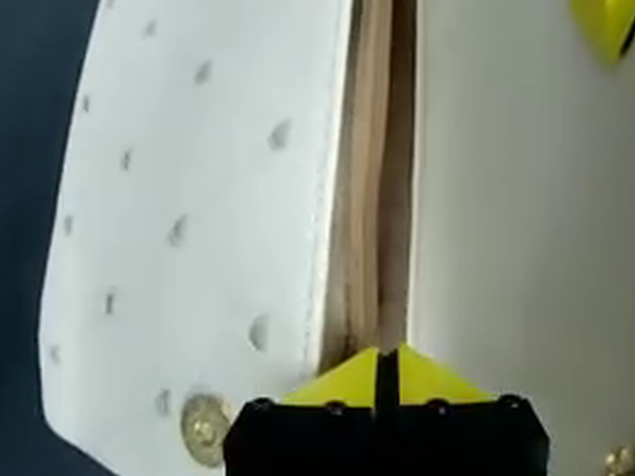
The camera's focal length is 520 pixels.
<question>Which is further into the scene, the spot at pixel (163, 45) or the spot at pixel (324, 94)? Answer in JSON.</question>
<answer>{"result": "spot at pixel (163, 45)"}</answer>
<question>What's the camera depth reading for the spot at pixel (185, 371) in metres? Answer in JSON.</question>
<answer>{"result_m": 0.141}</answer>
<question>For the spot at pixel (13, 401) and the spot at pixel (177, 101), which is farther from the camera? Answer in JSON.</question>
<answer>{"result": "spot at pixel (13, 401)"}</answer>
<question>What's the distance from my viewpoint to the spot at pixel (280, 79) in metres? Answer in JSON.</question>
<answer>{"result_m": 0.138}</answer>
<question>Tell me the distance from the viewpoint to the spot at pixel (204, 312). (in metres) Answer in JSON.</question>
<answer>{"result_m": 0.141}</answer>
